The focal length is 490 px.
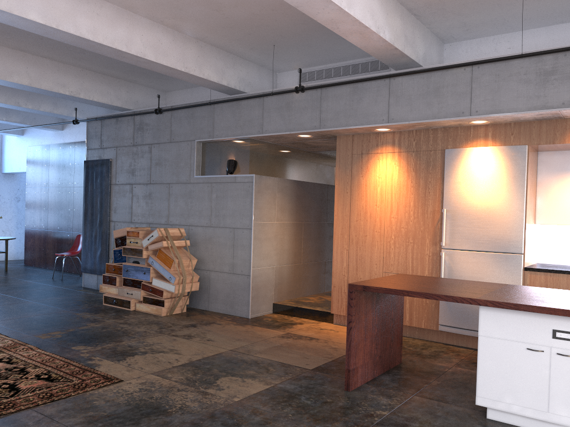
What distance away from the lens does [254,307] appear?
24.3ft

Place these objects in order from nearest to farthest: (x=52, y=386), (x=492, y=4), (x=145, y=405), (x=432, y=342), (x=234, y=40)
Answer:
(x=145, y=405) < (x=52, y=386) < (x=492, y=4) < (x=432, y=342) < (x=234, y=40)

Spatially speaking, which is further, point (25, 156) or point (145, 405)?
point (25, 156)

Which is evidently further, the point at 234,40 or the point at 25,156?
the point at 25,156

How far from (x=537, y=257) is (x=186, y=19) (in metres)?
5.37

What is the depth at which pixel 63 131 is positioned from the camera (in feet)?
39.9

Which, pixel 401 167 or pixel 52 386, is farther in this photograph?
pixel 401 167

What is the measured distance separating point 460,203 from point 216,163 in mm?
3873

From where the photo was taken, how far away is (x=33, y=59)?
7.82 metres

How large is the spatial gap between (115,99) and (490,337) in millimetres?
7842

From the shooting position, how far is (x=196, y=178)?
7983mm

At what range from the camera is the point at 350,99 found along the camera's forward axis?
6.38 m

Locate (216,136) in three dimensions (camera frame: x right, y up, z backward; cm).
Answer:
(-140, 138, -773)

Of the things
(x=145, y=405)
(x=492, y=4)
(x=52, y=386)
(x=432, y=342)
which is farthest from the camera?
(x=432, y=342)

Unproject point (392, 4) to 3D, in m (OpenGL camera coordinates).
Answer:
(0.94, 2.40, -5.38)

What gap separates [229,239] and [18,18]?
3.88m

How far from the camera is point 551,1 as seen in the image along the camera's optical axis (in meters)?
5.35

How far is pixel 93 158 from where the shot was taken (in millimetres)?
9618

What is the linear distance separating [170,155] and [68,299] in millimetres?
2985

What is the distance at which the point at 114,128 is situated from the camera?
9225 mm

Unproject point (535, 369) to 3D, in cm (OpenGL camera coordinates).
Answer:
(169, -107, -364)

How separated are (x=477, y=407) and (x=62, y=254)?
9422 millimetres

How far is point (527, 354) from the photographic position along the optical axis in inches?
144
